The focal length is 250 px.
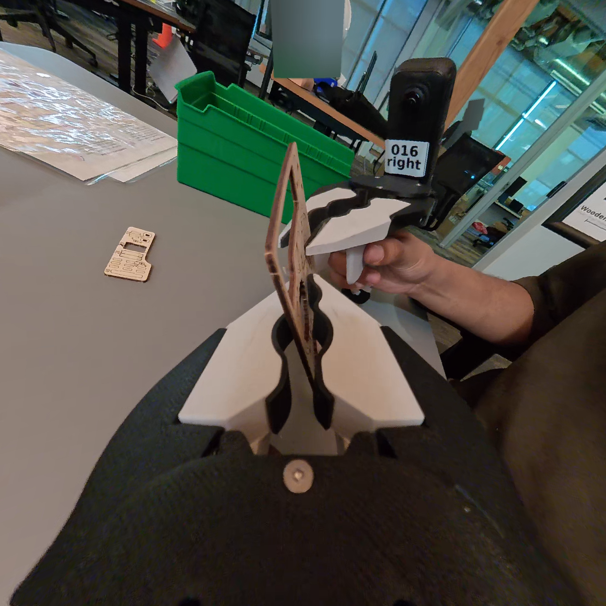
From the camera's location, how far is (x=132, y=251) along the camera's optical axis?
0.22 meters

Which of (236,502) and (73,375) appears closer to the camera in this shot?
(236,502)

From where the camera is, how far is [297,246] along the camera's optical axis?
0.12 meters

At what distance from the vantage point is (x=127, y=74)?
2.26m

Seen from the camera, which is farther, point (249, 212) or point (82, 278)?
point (249, 212)

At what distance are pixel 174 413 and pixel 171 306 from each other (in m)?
0.16

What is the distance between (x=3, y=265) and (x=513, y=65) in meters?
6.81

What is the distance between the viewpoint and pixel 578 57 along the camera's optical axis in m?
3.39

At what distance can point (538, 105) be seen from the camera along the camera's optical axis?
4.24 m

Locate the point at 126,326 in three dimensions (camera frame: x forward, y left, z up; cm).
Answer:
(17.7, 12.3, -1.7)

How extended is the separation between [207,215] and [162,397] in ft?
0.94

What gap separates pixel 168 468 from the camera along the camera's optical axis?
2.16 inches

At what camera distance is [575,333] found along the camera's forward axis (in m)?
0.26

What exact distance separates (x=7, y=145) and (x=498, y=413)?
55.3cm

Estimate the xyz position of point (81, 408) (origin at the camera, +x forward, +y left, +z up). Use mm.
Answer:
(137, 119, -57)

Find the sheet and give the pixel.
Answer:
(288, 236)

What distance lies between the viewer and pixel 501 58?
4343 mm

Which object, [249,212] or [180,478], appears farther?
[249,212]
